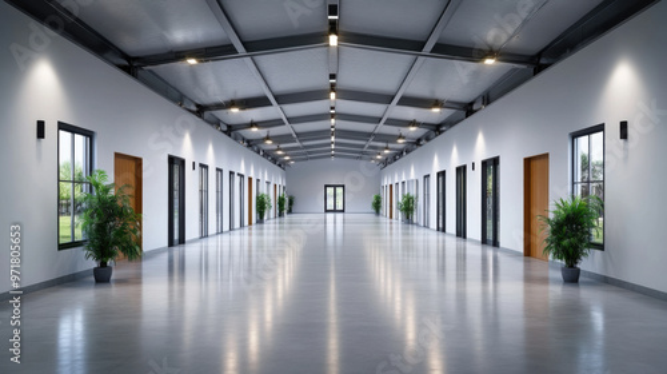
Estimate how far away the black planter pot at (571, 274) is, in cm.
778.5
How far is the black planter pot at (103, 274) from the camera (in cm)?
780.5
